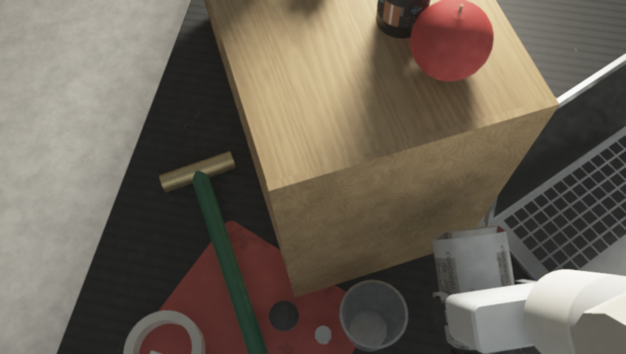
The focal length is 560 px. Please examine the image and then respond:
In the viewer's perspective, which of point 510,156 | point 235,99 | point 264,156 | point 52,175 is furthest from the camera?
point 52,175

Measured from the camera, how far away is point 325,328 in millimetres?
729

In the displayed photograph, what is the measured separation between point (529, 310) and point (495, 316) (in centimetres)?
2.3

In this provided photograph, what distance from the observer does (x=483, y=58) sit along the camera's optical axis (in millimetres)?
443

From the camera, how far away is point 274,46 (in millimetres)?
501

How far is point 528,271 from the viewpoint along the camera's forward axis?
759 mm

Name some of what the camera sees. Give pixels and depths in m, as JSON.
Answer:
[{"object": "ball", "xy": [283, 316], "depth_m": 0.713}, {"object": "cup", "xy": [373, 315], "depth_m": 0.745}, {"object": "hammer", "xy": [221, 240], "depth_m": 0.774}, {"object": "cap", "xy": [322, 335], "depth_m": 0.725}]

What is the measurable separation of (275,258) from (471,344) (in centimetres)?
42.1

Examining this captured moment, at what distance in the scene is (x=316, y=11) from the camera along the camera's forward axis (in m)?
0.52

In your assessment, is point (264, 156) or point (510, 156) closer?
point (264, 156)

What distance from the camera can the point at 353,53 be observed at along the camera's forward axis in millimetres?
495

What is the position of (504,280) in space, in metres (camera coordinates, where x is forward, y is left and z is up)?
(0.527, -0.182, -0.098)

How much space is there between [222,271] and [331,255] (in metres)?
0.19

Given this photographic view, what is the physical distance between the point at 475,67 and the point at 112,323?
0.58 metres

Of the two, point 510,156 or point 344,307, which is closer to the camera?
point 510,156

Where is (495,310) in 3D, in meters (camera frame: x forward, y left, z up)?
(0.394, -0.129, -0.095)

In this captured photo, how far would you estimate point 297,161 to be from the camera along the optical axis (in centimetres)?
45.0

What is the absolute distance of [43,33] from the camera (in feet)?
7.15
